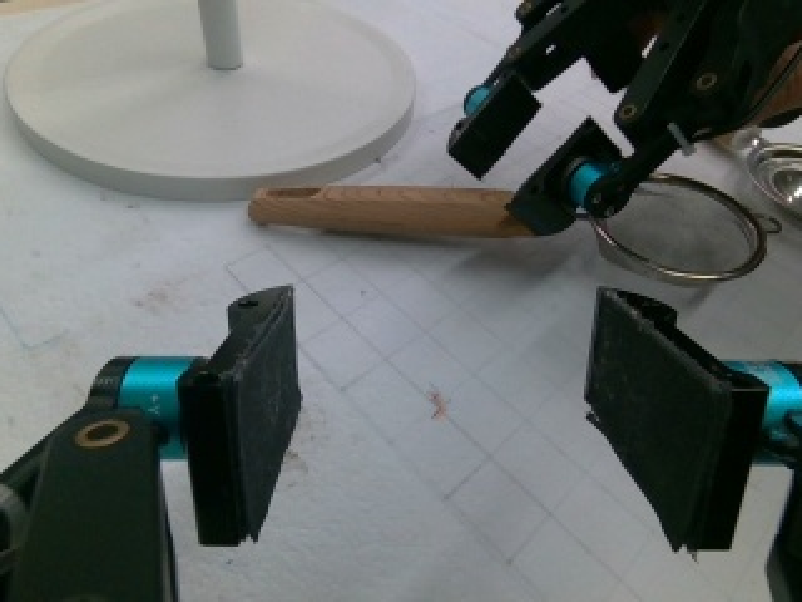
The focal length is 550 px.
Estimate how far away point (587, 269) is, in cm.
23.2
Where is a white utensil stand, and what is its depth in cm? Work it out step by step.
Position in the image: (216, 101)
Edge pixels: (11, 100), (412, 100)
Size in pixels = 412 − 11 = 401 px
True size ≈ 19.3 cm
Depth = focal length × true size / size in pixels = 550 × 19.3 / 401 = 26.5 cm
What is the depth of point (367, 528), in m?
0.151
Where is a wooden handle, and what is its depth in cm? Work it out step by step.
Position in the image: (374, 209)
Edge pixels: (389, 234), (390, 186)
Size in pixels = √((390 − 389)² + (234 − 186)²) = 48 px
True size ≈ 1.9 cm
Depth = focal length × true size / size in pixels = 550 × 1.9 / 48 = 21.8 cm
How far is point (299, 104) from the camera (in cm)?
27.5
